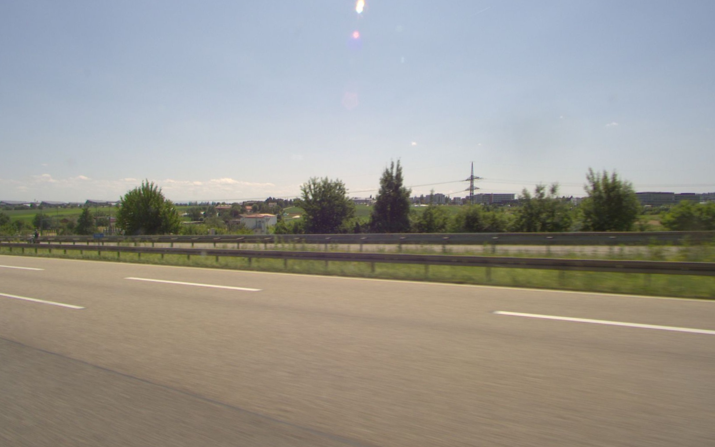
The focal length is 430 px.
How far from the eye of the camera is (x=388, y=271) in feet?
47.6

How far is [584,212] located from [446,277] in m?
20.3

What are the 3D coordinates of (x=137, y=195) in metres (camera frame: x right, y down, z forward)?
(-27.73, -3.39, 53.07)

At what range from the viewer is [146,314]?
25.8 ft

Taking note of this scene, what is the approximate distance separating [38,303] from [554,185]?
30.1 metres

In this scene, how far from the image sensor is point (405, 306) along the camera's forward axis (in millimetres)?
8910

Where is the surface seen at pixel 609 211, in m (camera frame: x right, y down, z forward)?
(16.24, -0.77, 28.73)

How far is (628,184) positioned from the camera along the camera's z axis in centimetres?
2928

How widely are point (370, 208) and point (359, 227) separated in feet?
6.44

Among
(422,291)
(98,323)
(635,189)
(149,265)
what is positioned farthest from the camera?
(635,189)

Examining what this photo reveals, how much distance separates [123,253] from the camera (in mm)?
24583

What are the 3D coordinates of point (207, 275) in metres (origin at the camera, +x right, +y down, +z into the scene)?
(-5.40, 1.77, 15.29)

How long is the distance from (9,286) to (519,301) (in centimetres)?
1328

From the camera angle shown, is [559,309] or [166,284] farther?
[166,284]

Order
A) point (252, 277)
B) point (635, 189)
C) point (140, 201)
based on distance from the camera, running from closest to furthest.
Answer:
point (252, 277) → point (635, 189) → point (140, 201)

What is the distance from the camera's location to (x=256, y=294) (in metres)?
10.5

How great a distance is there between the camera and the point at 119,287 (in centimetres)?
1153

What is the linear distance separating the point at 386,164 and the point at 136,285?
26277mm

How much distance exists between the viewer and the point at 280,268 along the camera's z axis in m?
17.1

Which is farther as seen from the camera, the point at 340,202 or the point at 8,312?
the point at 340,202

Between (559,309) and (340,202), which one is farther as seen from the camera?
(340,202)

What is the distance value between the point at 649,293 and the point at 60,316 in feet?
42.6

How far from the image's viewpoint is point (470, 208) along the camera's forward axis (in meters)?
33.5
